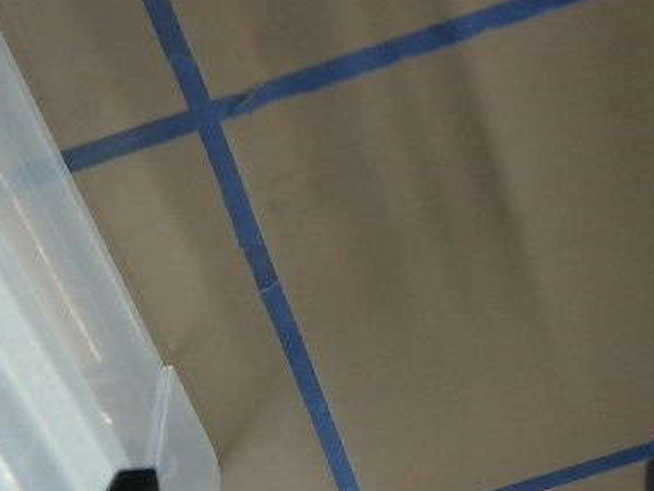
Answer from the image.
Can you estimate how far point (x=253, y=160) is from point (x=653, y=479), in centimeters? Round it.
23 cm
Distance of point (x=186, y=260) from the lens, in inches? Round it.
14 in
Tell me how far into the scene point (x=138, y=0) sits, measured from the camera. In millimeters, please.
305 mm
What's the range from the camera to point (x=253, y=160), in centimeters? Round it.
34 cm
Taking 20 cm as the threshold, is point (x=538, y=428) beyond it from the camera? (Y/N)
Y
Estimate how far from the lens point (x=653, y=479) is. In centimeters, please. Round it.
14 cm
